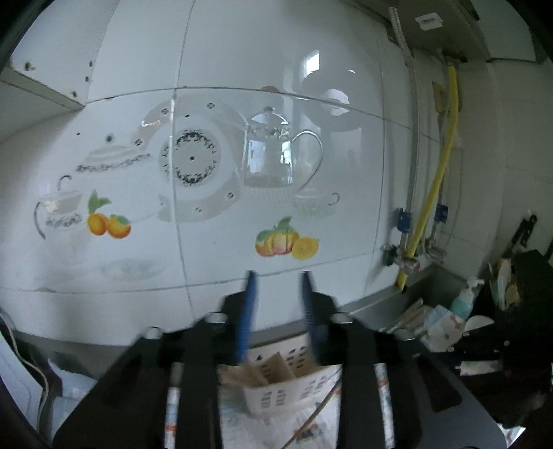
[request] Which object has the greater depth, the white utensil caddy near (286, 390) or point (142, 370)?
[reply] white utensil caddy near (286, 390)
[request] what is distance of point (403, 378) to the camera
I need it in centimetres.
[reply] 4.6
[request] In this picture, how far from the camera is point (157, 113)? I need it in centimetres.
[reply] 19.0
